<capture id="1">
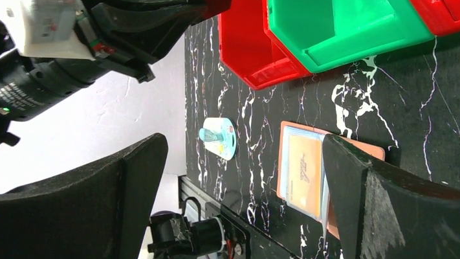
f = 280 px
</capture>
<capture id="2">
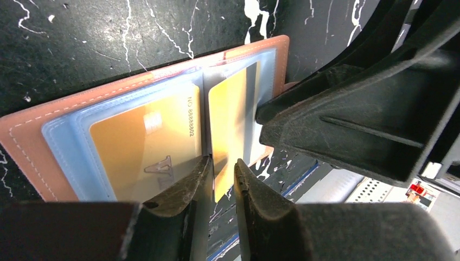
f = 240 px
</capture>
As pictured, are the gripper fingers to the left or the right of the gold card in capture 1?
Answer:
left
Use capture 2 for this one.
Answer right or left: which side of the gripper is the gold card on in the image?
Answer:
left
